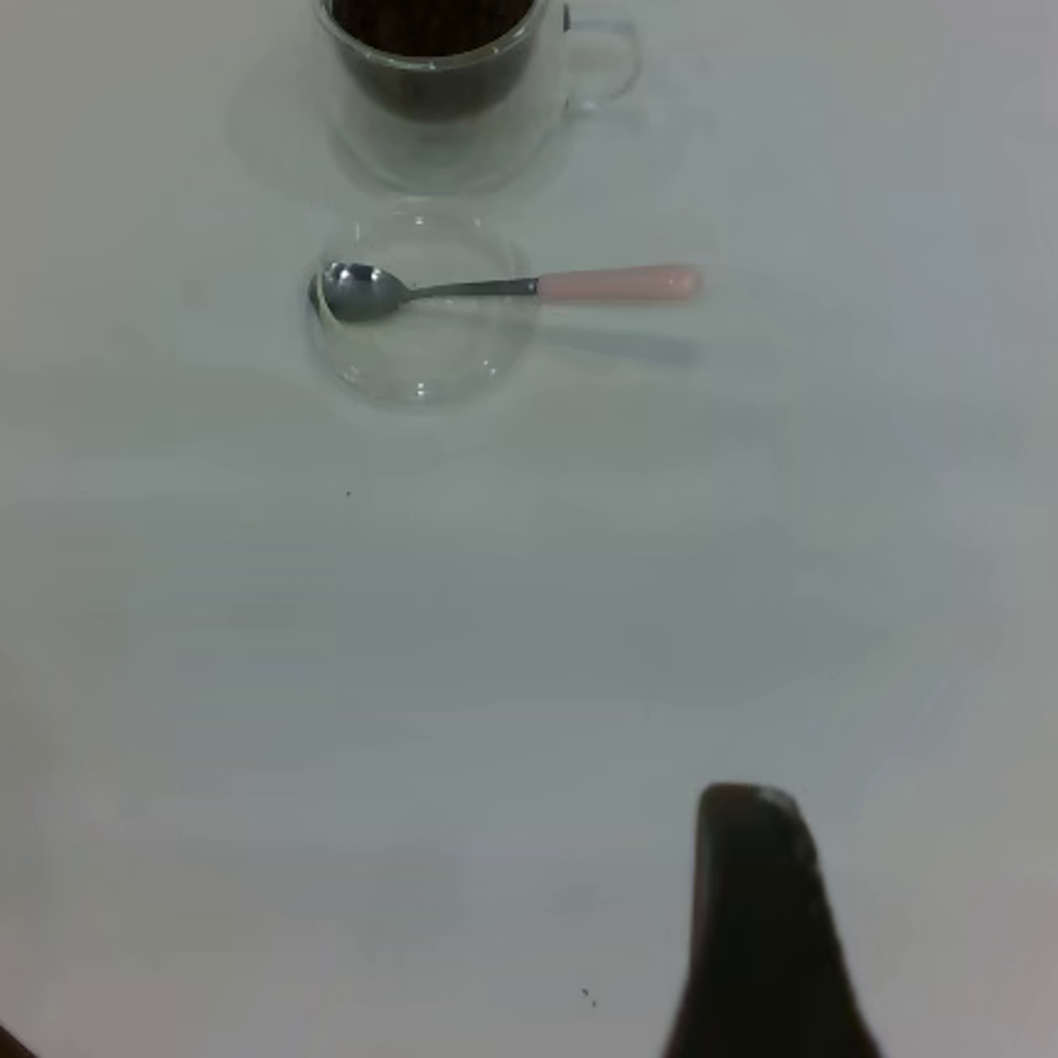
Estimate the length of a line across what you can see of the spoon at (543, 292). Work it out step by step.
Physical size ≈ 14.6 cm
Opposite edges: (308, 292), (697, 292)
Size in the image = 697 - 308 = 389 px
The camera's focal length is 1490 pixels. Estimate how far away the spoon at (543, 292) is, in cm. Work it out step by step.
Distance = focal length · physical size / size in the image = 1490 · 14.6 / 389 = 55.9 cm
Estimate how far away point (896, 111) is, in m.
0.607
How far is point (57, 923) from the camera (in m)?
0.459
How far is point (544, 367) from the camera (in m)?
0.553
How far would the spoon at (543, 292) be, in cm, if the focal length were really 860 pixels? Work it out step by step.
Distance = focal length · physical size / size in the image = 860 · 14.6 / 389 = 32.3 cm
